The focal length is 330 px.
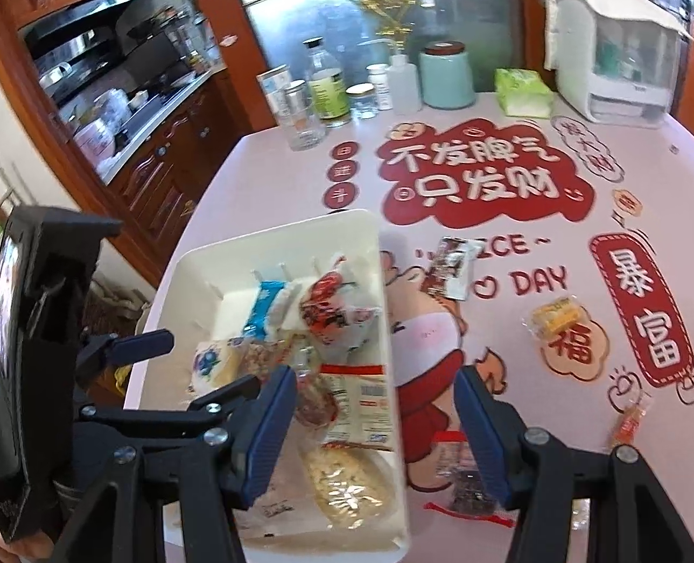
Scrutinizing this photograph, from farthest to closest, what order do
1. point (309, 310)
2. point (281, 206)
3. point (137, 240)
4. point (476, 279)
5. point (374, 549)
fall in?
point (137, 240) > point (281, 206) > point (476, 279) > point (309, 310) > point (374, 549)

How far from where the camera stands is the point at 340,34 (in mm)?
564

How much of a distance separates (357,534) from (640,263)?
425mm

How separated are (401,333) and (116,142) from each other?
1477 millimetres

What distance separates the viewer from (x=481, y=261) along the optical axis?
1.148 feet

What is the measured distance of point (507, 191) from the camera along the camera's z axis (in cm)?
40.4

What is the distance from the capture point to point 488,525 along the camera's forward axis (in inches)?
7.66

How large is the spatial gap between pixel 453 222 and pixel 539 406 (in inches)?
9.61

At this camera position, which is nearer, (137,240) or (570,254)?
(570,254)

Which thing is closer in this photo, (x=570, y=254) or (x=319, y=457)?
(x=319, y=457)

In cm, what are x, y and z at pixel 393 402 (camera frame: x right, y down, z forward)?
(3.0, 8.0, 20.5)

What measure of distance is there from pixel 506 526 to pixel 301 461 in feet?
0.587

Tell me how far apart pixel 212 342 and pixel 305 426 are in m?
0.147

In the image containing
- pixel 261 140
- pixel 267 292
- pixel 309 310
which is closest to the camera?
pixel 309 310

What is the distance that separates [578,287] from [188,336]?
0.444 meters

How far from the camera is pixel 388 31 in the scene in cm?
54.9

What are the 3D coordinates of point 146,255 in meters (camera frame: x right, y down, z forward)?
(-0.818, -0.108, 1.157)

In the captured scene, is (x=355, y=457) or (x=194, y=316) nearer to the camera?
(x=355, y=457)

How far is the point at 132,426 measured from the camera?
10.8cm

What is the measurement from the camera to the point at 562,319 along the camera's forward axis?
10.45 inches

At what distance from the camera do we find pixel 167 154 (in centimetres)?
137.4

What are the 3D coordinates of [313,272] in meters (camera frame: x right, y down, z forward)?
(-0.040, -0.011, 0.386)

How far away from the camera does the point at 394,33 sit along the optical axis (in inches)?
21.64
